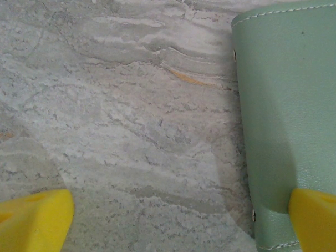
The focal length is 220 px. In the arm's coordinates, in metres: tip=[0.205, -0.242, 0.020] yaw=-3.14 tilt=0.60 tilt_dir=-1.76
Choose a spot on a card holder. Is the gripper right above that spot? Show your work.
Card holder: at (296, 107)
Going straight down, the gripper lands at: (178, 197)
Offset right in the picture: about 0.047 m
Offset up in the picture: about 0.038 m
Picture right, in the arm's axes = (cos(yaw), sin(yaw)) = (cos(-3.14), sin(-3.14)) = (-1.000, -0.002)
Picture up, in the arm's axes = (-sin(yaw), cos(yaw)) = (0.002, -1.000)
Move = offset right * picture right + offset up * picture up = 0.047 * (-1.000, -0.002) + 0.038 * (0.002, -1.000) = (-0.047, -0.038) m
Goal = tip + move = (0.205, -0.242) + (-0.047, -0.038) = (0.158, -0.280) m
Distance to move = sqrt((-0.047)^2 + (-0.038)^2) = 0.060 m
Lined up (within 0.02 m)? 0.060 >= 0.02, so no
